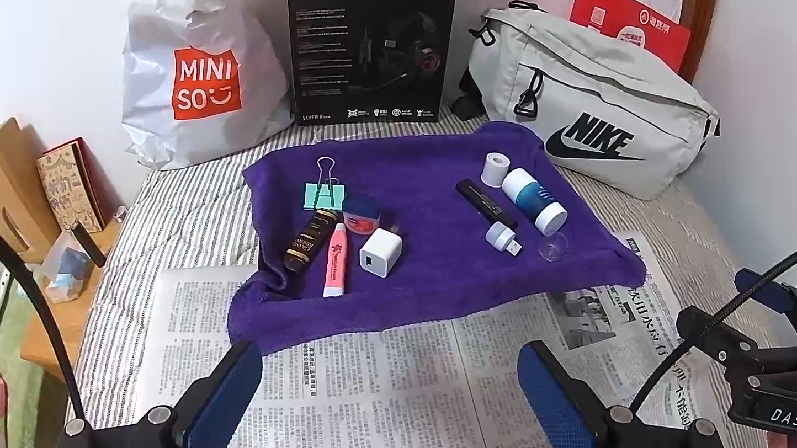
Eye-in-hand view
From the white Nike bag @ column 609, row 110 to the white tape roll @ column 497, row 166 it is 18.6 cm.
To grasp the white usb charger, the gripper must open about 3.1 cm.
